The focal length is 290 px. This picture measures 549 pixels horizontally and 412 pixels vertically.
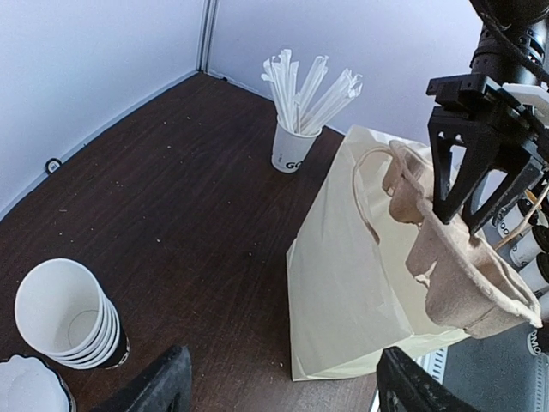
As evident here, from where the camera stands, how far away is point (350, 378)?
37.5cm

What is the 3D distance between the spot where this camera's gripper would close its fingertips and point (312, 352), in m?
0.236

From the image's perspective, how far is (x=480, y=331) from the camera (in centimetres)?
13.8

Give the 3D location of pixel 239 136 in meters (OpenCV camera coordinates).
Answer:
(-0.097, -0.178, 0.635)

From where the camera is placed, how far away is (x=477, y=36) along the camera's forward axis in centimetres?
47.3

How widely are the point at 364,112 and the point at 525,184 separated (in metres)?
0.634

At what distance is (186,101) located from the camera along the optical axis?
67.1 cm

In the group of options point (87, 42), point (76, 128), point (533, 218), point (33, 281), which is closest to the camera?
point (33, 281)

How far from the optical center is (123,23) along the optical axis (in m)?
0.458

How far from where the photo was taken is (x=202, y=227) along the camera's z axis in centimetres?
47.0

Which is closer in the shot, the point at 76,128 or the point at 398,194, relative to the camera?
the point at 398,194

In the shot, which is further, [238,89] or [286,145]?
[238,89]

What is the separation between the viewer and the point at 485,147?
5.81 inches

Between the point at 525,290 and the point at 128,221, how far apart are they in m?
0.516

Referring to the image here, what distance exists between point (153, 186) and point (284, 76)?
305 mm

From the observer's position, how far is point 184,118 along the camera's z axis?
0.629m

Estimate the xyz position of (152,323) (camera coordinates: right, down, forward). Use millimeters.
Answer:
(-182, 152, 357)

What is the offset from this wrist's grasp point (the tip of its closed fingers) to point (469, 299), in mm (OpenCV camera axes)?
(97, -8, 32)

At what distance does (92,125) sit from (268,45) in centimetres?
50.5

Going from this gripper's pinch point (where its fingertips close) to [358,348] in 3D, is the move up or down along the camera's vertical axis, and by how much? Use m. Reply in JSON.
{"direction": "down", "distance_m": 0.055}

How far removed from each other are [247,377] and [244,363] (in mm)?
20

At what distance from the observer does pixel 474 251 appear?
0.626 feet

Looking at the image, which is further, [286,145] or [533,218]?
[533,218]

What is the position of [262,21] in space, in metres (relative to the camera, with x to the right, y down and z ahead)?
(-0.055, -0.523, 0.666)

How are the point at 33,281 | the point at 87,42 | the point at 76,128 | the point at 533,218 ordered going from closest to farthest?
the point at 33,281 → the point at 87,42 → the point at 76,128 → the point at 533,218

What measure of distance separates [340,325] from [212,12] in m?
0.845

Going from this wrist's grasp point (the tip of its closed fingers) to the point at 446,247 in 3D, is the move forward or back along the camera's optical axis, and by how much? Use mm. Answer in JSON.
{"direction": "forward", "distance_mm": 51}
